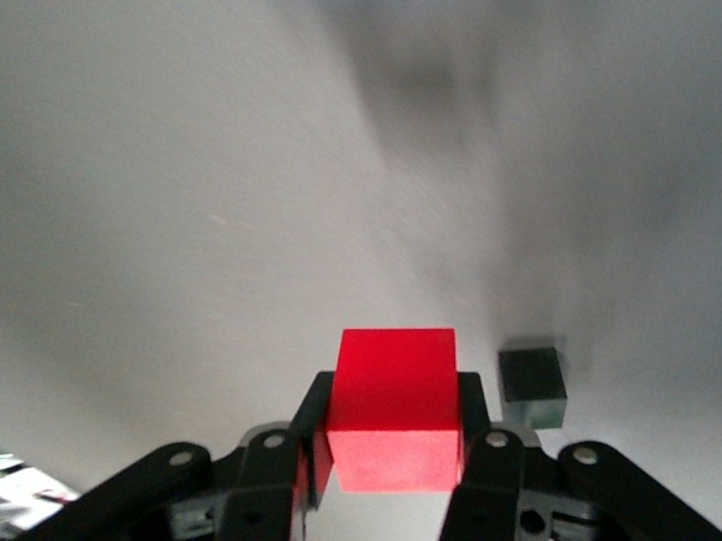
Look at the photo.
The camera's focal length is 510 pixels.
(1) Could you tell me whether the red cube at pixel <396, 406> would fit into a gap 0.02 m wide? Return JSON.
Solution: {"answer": false}
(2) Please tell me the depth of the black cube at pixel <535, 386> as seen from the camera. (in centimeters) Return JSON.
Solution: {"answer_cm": 28.6}
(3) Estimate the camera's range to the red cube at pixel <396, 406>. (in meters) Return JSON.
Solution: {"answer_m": 0.137}
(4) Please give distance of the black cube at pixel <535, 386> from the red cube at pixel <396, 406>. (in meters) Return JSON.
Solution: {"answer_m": 0.170}
